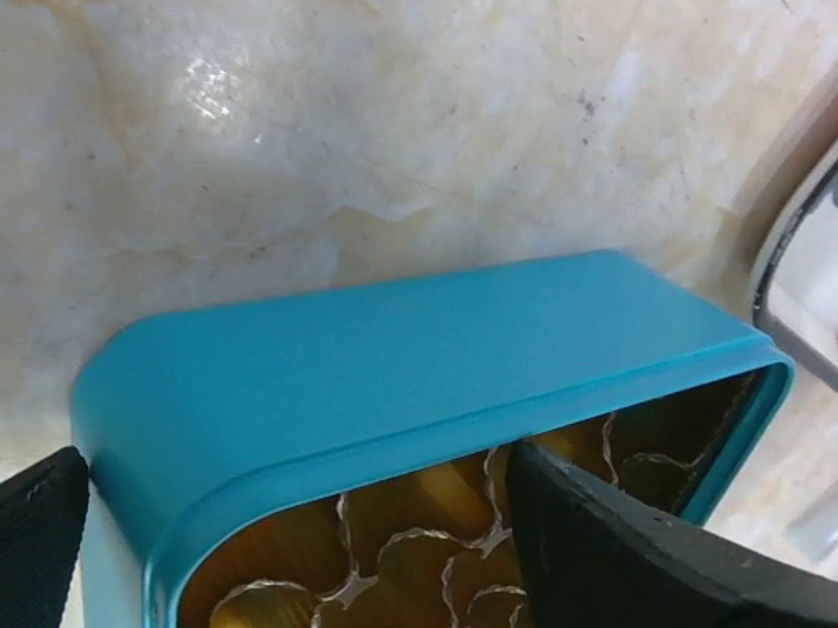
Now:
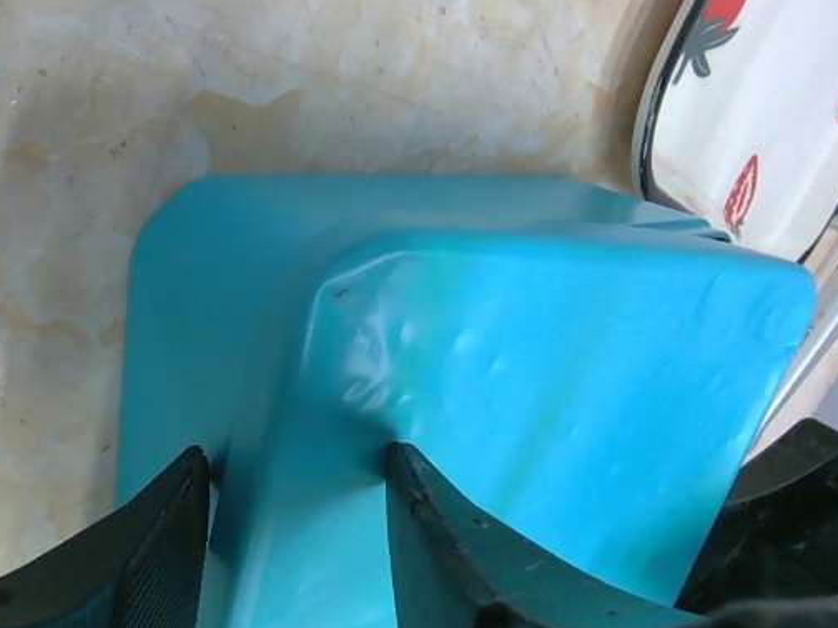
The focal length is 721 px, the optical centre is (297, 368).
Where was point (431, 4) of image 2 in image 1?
[575, 135]
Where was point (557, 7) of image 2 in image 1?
[701, 139]
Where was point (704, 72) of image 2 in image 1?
out of view
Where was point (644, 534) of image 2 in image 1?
out of view
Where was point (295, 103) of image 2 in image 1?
[426, 219]
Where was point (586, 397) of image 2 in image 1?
hidden
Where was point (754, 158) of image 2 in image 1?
out of view
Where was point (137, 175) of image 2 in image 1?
[269, 275]
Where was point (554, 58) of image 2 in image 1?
[687, 186]
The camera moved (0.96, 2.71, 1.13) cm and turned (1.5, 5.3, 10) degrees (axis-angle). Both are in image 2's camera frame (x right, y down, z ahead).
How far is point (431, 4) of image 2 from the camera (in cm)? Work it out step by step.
Match in image 1: (575, 135)
Lens distortion: small
Without the rotation = (575, 135) rotated by (-1.5, -5.3, -10) degrees = (458, 124)
Parallax in y = 124 - 4 = 120 px
Pixels from centre = 124 - 368 = -244 px
Depth = (focal length * move down - pixels from centre * move ahead) / parallax = (721 * 2.71 - (-244) * 1.13) / 120 = (1953.91 - (-275.72)) / 120 = 2229.63 / 120 = 18.6 cm
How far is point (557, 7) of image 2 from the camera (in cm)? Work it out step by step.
Match in image 1: (701, 139)
Lens distortion: small
Without the rotation = (701, 139) rotated by (-1.5, -5.3, -10) degrees = (574, 111)
Parallax in y = 111 - 7 = 104 px
Pixels from centre = 111 - 368 = -257 px
Depth = (focal length * move down - pixels from centre * move ahead) / parallax = (721 * 2.71 - (-257) * 1.13) / 104 = (1953.91 - (-290.41)) / 104 = 2244.32 / 104 = 21.6 cm
